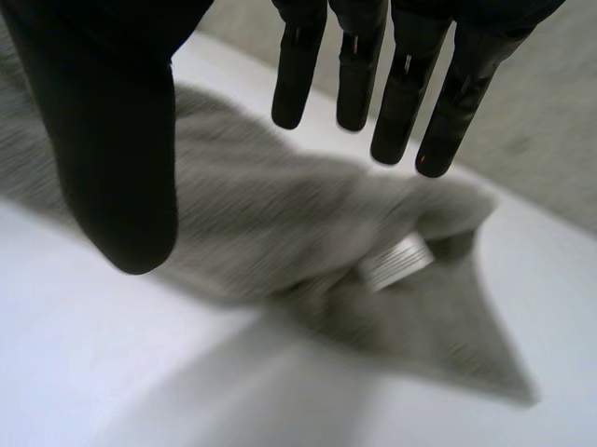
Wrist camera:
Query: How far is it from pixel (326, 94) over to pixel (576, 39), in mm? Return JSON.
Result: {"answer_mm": 403}
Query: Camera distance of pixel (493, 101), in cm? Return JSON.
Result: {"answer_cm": 57.3}
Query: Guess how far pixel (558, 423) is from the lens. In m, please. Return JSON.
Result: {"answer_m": 0.320}
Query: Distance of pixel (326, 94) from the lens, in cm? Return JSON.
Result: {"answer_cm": 74.3}
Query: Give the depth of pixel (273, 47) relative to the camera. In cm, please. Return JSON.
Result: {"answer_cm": 79.2}
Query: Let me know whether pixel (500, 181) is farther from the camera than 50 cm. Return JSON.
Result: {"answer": true}
